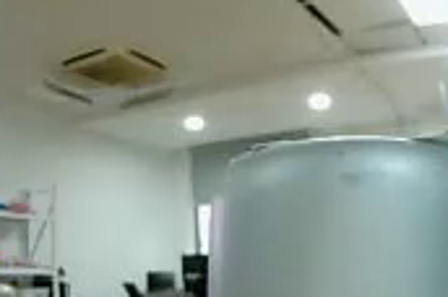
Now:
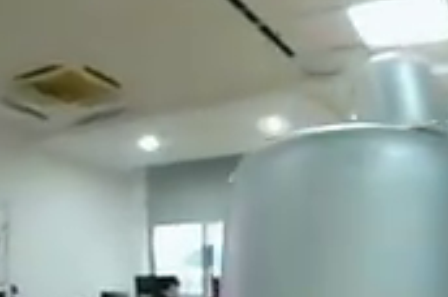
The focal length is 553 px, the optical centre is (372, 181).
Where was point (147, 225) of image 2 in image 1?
[193, 203]
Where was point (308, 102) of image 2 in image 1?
[356, 80]
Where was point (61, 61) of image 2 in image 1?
[105, 45]
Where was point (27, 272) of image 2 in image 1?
[74, 254]
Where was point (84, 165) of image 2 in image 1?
[130, 146]
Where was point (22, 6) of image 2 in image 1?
out of view
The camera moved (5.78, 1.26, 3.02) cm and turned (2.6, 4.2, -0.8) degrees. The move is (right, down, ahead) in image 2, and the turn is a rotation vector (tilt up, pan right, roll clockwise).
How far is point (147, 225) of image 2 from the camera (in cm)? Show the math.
Same point in image 1: (193, 203)
Lens distortion: too large to triangulate
Estimated depth ~ 573.4 cm
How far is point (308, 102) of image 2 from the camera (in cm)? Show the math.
Same point in image 1: (356, 80)
Lens distortion: small
Without the rotation = (356, 80) rotated by (-2.6, -4.2, 0.8) degrees = (317, 105)
Shift in x = 317 - 308 = 9 px, too small to triangulate
Estimated depth ~ 472.9 cm
